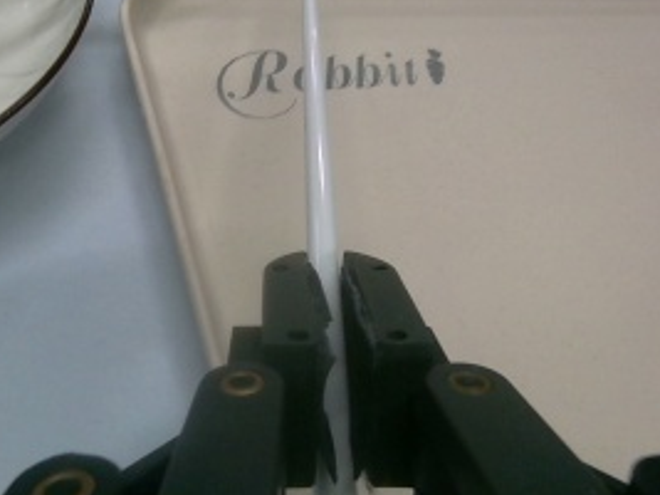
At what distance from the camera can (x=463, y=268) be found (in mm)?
189

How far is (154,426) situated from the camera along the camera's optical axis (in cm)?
13.3

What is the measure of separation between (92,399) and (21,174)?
0.231 ft

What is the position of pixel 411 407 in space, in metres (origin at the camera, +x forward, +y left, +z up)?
(0.074, -0.011, -0.022)

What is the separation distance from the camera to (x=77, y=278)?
0.143 metres

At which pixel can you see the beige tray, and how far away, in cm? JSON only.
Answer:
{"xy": [554, 216], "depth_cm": 21.5}

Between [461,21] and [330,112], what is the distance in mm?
94

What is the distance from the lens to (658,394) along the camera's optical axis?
0.193 meters

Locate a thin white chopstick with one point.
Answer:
(320,179)

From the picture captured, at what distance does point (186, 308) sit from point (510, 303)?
10.9cm

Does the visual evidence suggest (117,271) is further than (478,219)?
No

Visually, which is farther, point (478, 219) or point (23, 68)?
point (478, 219)

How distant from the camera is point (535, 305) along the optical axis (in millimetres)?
192

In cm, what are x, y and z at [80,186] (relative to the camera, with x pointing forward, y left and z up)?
(15.5, 7.5, 1.8)

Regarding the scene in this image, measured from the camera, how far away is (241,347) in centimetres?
8.0

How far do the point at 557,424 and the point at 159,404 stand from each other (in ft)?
0.401

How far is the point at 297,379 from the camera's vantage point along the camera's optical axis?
7.5 centimetres

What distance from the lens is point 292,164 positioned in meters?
0.184
